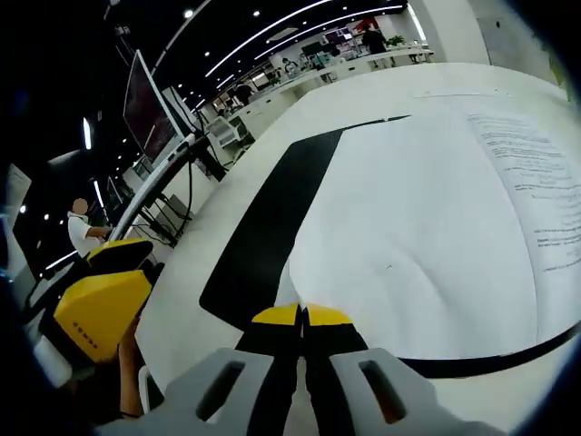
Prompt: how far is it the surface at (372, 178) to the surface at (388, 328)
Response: 13.7 cm

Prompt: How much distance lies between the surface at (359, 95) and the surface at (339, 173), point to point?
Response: 35.8 cm

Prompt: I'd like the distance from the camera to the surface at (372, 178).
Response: 17.5 cm

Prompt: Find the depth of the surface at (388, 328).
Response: 8.7 cm

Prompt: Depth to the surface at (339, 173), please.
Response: 20.9 cm

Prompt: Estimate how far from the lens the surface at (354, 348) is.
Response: 6.5 cm

